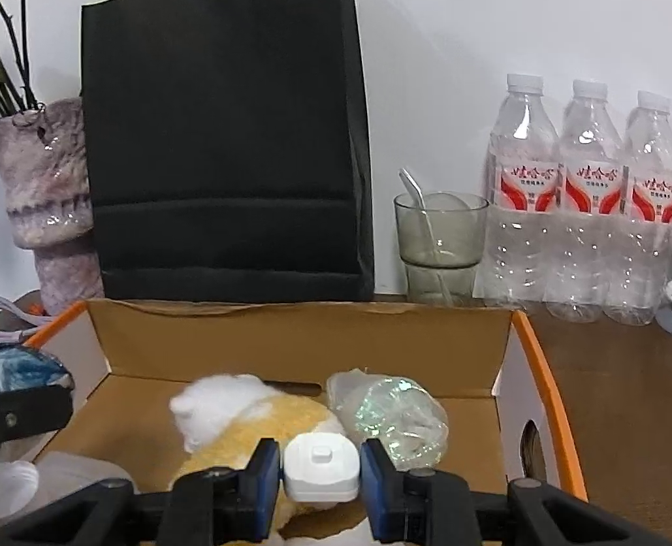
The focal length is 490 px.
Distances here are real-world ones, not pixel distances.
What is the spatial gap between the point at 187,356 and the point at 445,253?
0.756ft

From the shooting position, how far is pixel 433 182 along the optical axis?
469 mm

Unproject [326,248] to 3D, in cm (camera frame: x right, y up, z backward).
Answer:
(-0.8, 1.9, -38.7)

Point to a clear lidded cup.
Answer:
(12, 489)

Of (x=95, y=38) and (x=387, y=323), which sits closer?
(x=387, y=323)

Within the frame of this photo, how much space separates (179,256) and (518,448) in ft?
1.05

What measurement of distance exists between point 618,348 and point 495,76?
27.2cm

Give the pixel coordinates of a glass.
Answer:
[439, 244]

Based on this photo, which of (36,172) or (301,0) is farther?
(36,172)

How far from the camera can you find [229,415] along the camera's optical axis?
0.25m

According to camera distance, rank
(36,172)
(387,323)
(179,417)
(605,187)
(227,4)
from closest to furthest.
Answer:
(179,417), (387,323), (227,4), (605,187), (36,172)

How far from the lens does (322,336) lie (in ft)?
1.06

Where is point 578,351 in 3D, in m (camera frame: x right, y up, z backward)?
(0.212, -0.063, -0.381)

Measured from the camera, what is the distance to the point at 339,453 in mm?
118

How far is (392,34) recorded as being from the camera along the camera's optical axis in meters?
0.42

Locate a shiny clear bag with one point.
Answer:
(390, 417)

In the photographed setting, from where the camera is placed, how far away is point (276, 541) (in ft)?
0.62

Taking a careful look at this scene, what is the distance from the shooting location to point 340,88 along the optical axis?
33.7cm

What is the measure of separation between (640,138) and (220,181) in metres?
0.38

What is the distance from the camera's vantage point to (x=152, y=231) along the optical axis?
16.41 inches

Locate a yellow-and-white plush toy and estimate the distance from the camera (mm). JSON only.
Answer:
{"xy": [247, 420], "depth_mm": 227}
